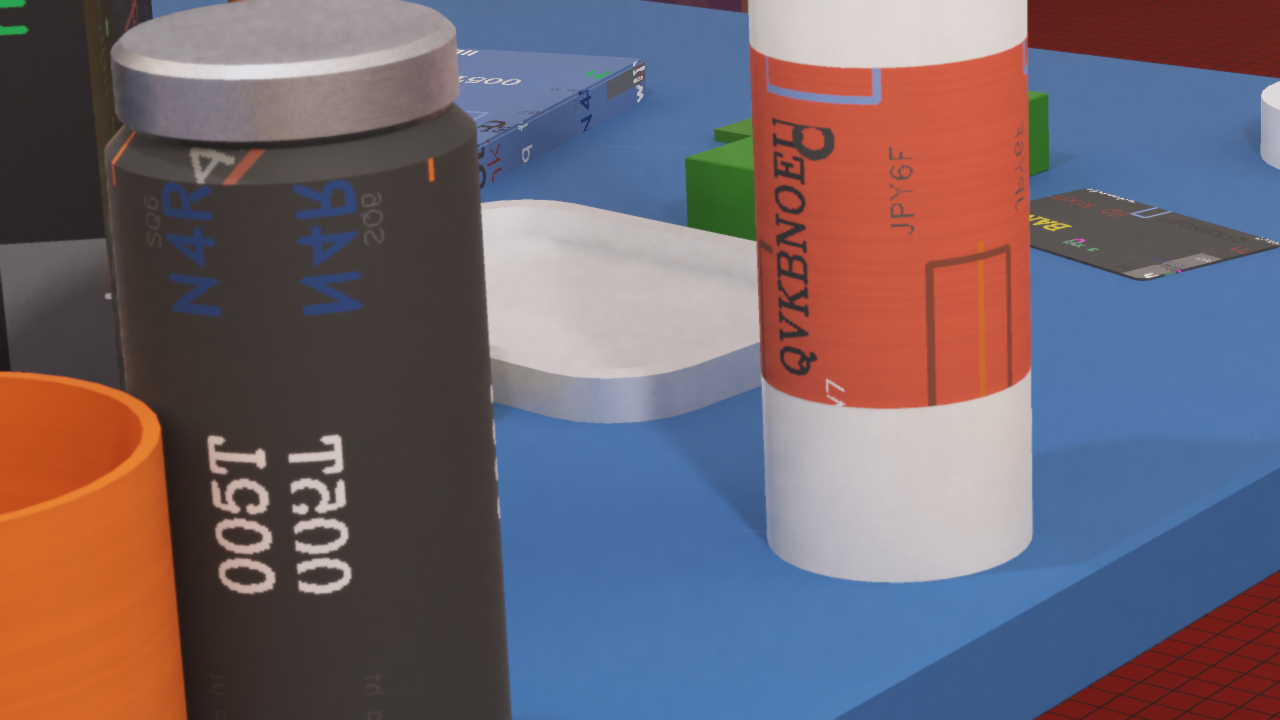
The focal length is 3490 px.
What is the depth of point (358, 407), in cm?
61.7
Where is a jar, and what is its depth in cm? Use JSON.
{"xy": [314, 356], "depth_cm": 61.2}
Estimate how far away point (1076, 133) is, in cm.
113.8
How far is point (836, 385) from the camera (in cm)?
75.2
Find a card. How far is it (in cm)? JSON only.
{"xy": [1132, 235], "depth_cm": 101.6}
